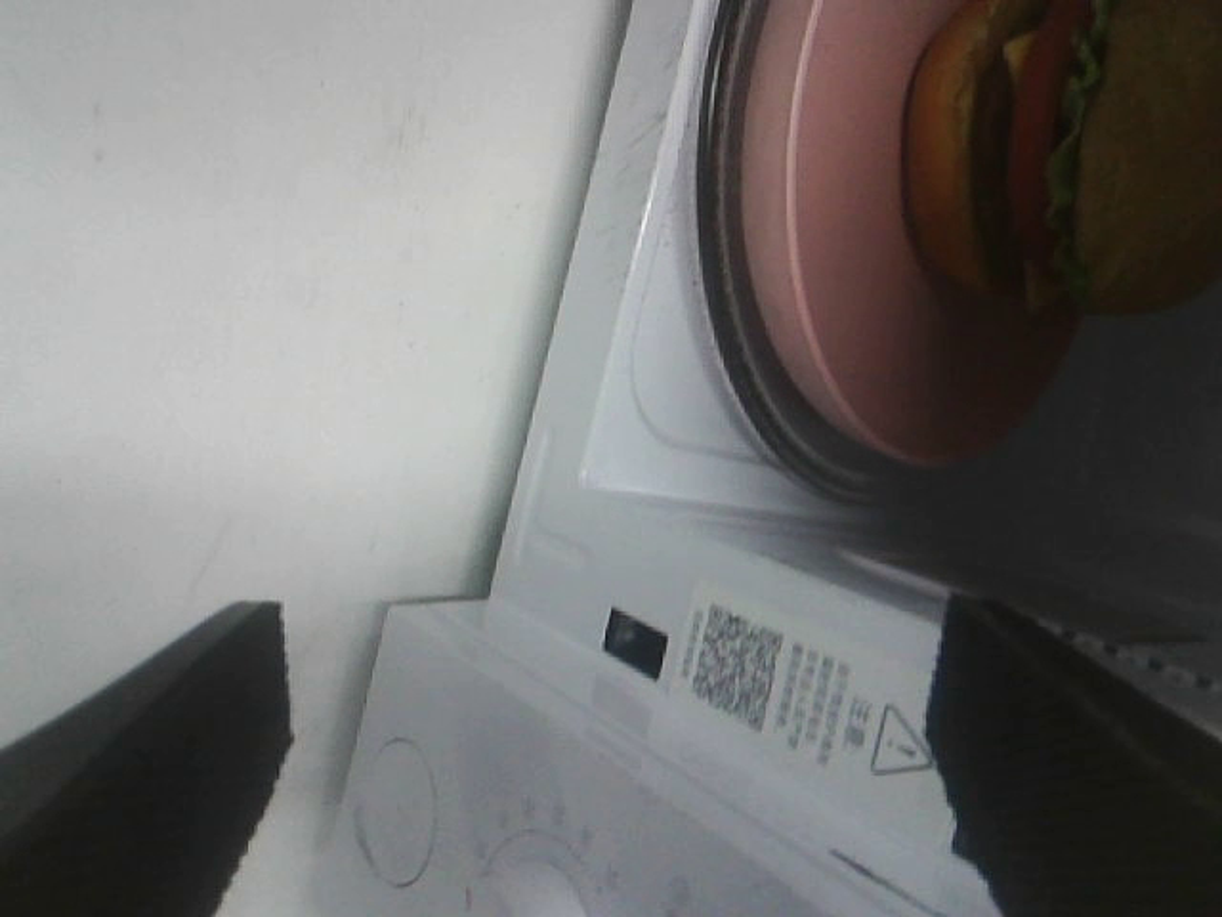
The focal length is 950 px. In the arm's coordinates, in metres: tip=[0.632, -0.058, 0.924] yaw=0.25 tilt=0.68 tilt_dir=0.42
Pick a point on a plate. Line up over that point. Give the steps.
Plate: pixel (860, 251)
Going straight down, the gripper lands at: (184, 407)
Offset right in the image ≈ 0.193 m
Offset up in the image ≈ 0.036 m
Image right, in the arm's axes = (cos(yaw), sin(yaw)) = (cos(0.25), sin(0.25)) = (0.969, 0.247)
Image up, in the arm's axes = (-sin(yaw), cos(yaw)) = (-0.247, 0.969)
Move = offset right × image right + offset up × image up = 0.193 × (0.969, 0.247) + 0.036 × (-0.247, 0.969) = (0.178, 0.083) m
Goal = tip + move = (0.632, -0.058) + (0.178, 0.083) = (0.810, 0.025) m
Distance to move = √(0.178² + 0.083²) = 0.196 m
Lined up before the move (within 0.02 m)? 0.196 ≥ 0.02, so no
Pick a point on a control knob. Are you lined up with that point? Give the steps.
Control knob: pixel (537, 889)
Going straight down, the gripper lands at: (184, 407)
Offset right in the image ≈ 0.036 m
Offset up in the image ≈ -0.097 m
Image right, in the arm's axes = (cos(yaw), sin(yaw)) = (cos(0.25), sin(0.25)) = (0.969, 0.247)
Image up, in the arm's axes = (-sin(yaw), cos(yaw)) = (-0.247, 0.969)
Move = offset right × image right + offset up × image up = 0.036 × (0.969, 0.247) + (-0.097) × (-0.247, 0.969) = (0.059, -0.085) m
Goal = tip + move = (0.632, -0.058) + (0.059, -0.085) = (0.691, -0.143) m
Distance to move = √(0.059² + (-0.085)²) = 0.103 m
Lined up (within 0.02 m)? 0.103 ≥ 0.02, so no
